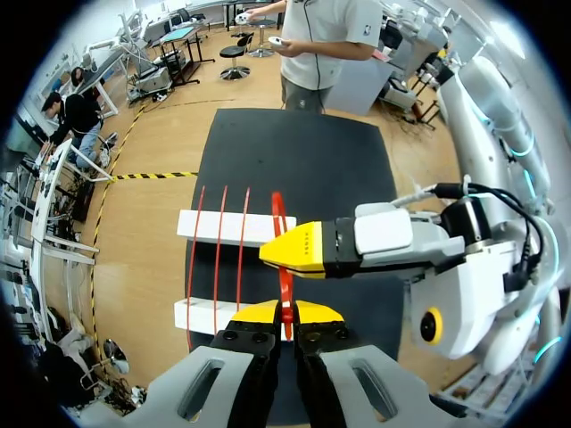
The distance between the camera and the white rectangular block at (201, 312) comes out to 348 millimetres.
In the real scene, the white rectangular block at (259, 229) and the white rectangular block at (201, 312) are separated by 232 millimetres, point to point.
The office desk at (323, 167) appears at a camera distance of 601 millimetres.
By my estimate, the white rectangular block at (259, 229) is 413 millimetres from the camera.
